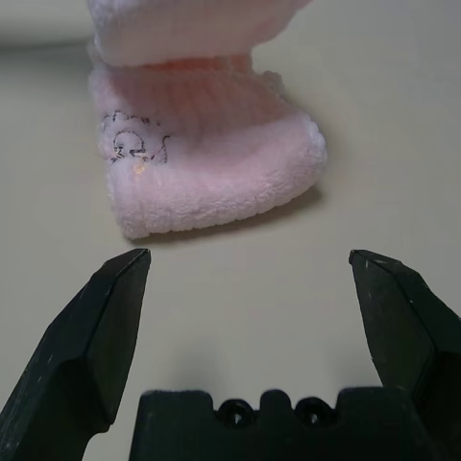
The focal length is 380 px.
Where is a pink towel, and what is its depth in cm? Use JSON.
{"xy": [205, 146], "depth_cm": 23.5}
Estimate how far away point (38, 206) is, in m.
0.224
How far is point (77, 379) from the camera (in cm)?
7.9
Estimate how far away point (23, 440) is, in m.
0.063
